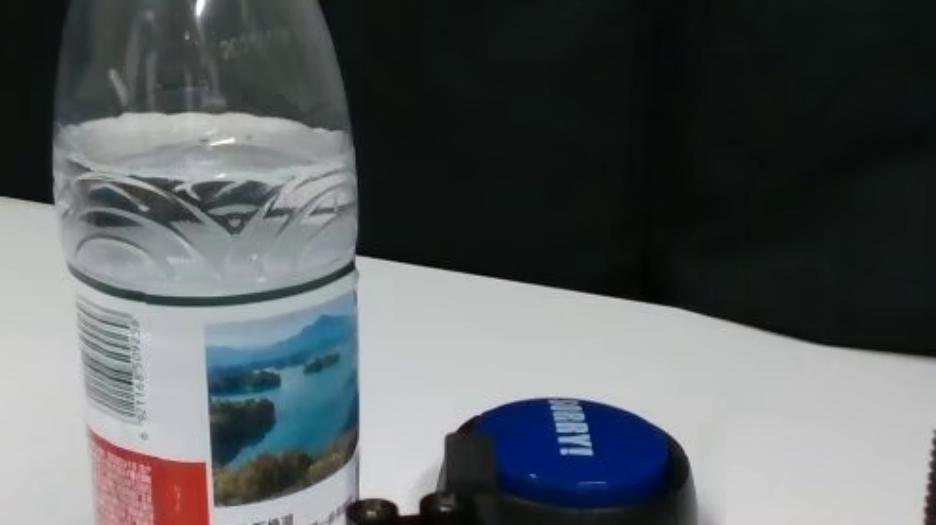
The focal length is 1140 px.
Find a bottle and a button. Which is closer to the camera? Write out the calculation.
Bottle: pixel (207, 312), depth ≈ 22.6 cm
Button: pixel (575, 480), depth ≈ 34.7 cm
Comparison: 22.6 < 34.7
Closer to the camera: bottle
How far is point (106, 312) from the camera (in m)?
0.23
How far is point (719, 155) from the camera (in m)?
0.57
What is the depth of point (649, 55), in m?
0.58
